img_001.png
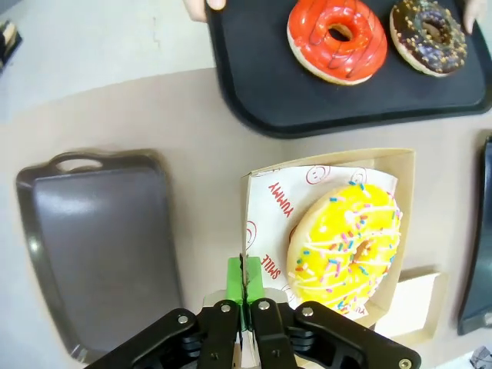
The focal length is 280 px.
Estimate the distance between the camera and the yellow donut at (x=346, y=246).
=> 15.5 cm
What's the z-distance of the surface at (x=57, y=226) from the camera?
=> 38.3 cm
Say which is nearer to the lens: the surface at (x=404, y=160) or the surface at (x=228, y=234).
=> the surface at (x=404, y=160)
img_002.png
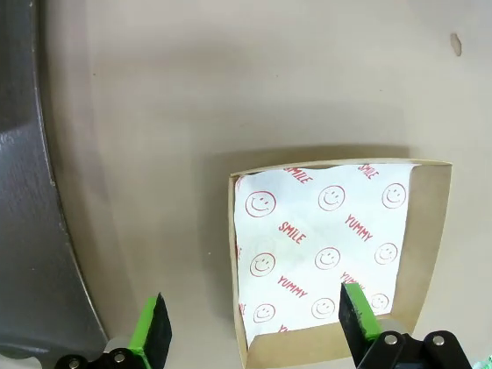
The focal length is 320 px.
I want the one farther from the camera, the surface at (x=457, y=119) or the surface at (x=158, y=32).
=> the surface at (x=457, y=119)
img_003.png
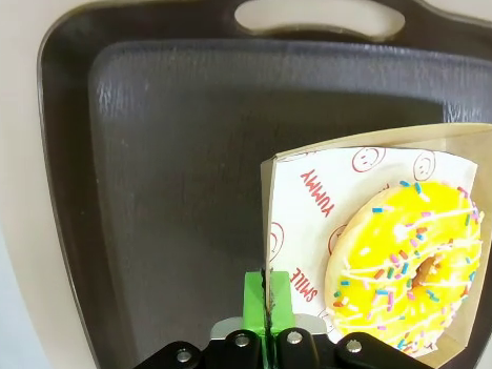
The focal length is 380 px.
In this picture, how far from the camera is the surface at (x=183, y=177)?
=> 21.6 cm
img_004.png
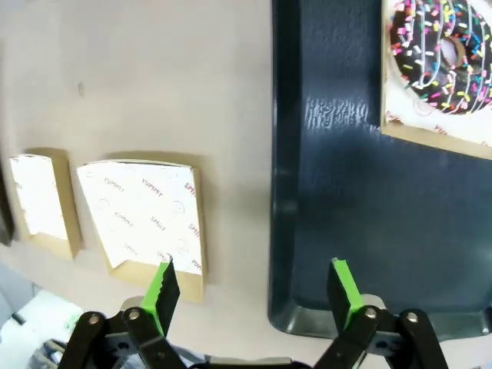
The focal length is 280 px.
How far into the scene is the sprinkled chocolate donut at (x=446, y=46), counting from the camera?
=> 13.1 cm
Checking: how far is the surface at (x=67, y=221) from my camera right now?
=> 30.3 cm
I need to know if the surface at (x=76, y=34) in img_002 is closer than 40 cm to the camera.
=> yes
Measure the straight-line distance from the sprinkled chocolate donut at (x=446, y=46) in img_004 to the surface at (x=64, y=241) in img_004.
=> 48.5 cm
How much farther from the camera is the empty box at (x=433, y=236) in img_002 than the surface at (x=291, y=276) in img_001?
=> 2.6 cm
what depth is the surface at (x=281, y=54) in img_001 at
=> 32.9 cm
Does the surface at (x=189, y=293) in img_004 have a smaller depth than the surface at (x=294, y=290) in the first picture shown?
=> no
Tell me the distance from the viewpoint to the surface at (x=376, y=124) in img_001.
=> 34.0 cm
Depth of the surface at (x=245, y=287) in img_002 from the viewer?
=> 20.8 cm
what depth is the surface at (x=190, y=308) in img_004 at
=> 32.4 cm
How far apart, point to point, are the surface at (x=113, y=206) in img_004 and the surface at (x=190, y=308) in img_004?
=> 15.7 cm
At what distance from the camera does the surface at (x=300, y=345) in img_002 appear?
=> 21.4 cm
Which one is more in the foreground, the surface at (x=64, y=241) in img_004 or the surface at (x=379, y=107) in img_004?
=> the surface at (x=379, y=107) in img_004
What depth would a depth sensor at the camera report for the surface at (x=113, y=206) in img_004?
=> 28.2 cm
